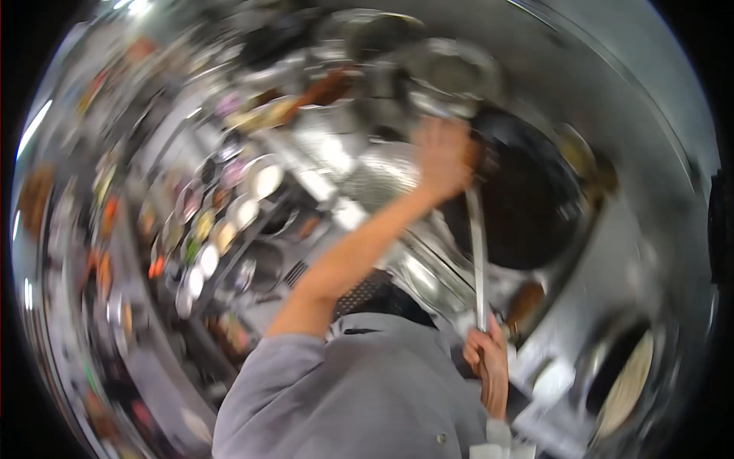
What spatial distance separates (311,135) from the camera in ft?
2.779

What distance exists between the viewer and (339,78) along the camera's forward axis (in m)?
0.670

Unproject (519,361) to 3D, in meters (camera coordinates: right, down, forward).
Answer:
(0.479, 0.423, 0.554)

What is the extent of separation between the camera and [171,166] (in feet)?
6.405

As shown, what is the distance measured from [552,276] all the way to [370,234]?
65.9 centimetres

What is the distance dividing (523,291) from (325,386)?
68.0 centimetres

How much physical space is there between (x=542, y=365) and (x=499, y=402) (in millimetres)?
419

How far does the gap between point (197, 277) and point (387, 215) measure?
825 mm

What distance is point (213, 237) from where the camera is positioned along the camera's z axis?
2.442 feet

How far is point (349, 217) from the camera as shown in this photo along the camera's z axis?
71.1 centimetres

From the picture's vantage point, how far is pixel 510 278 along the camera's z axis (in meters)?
0.630

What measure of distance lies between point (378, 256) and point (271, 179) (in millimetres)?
520

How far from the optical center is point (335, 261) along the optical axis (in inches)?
12.75

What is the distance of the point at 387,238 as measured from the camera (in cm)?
36.6

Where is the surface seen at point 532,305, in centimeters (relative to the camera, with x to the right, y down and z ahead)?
(52.9, 24.7, 60.5)

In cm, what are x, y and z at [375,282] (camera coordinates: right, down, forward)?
(3.6, 34.6, 150.8)

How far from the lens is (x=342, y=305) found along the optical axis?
1.485 meters

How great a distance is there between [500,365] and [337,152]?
838 mm
